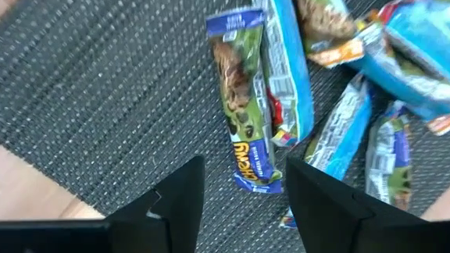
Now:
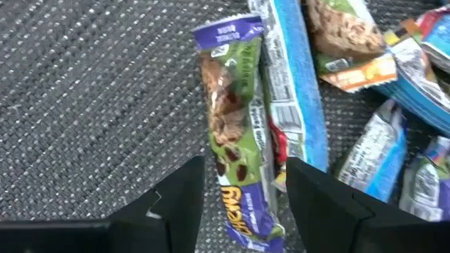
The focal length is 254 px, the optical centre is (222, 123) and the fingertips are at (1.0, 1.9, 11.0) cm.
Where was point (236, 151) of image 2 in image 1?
[245, 115]
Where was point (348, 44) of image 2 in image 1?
[328, 29]
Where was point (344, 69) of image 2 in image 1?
[325, 49]
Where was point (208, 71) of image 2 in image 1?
[221, 52]
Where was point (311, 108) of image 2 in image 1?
[300, 81]
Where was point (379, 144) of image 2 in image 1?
[351, 107]
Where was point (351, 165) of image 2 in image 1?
[331, 124]
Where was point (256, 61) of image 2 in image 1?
[259, 44]
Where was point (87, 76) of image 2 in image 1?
[118, 58]
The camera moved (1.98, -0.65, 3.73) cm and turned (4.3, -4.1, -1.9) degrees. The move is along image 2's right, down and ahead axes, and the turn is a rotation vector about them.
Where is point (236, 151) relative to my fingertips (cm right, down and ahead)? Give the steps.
In image 1: (245, 115)
Lens distortion: small
Without the rotation = (245, 115) rotated by (-4.3, 4.1, 1.9) degrees = (263, 135)
Shift in x = 263 − 236 = 27 px
Pixels from centre = 263 − 222 = 41 px
Depth = (focal length × move right − pixels from centre × move ahead) / shift = (254 × 1.98 − 41 × 3.73) / 27 = (502.92 − 152.93) / 27 = 349.99 / 27 = 13.0 cm
Right of the camera = (x − centre x) × depth / focal length = (236 − 222) × 13.0 / 254 = 0.7 cm
Down from the camera = (y − centre y) × depth / focal length = (151 − 123) × 13.0 / 254 = 1.4 cm
From the fingertips = (right, down, depth) − fingertips = (0.7, 1.4, 13.0) − (1.0, 1.9, 11.0) = (-0.3, -0.5, 2.0) cm
Between the fingers? no
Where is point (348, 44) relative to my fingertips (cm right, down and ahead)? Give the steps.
In image 1: (328, 29)
Lens distortion: small
Without the rotation = (328, 29) rotated by (-4.3, 4.1, 1.9) degrees = (350, 51)
Shift in y = 51 − 44 = 7 px, too small to triangulate
Depth ≈ 12.9 cm
Right of the camera = (x − centre x) × depth / focal length = (348 − 222) × 12.9 / 254 = 6.4 cm
Down from the camera = (y − centre y) × depth / focal length = (44 − 123) × 12.9 / 254 = -4.0 cm
From the fingertips = (right, down, depth) − fingertips = (6.4, -4.0, 12.9) − (1.0, 1.9, 11.0) = (5.4, -5.9, 1.9) cm
Between the fingers? no
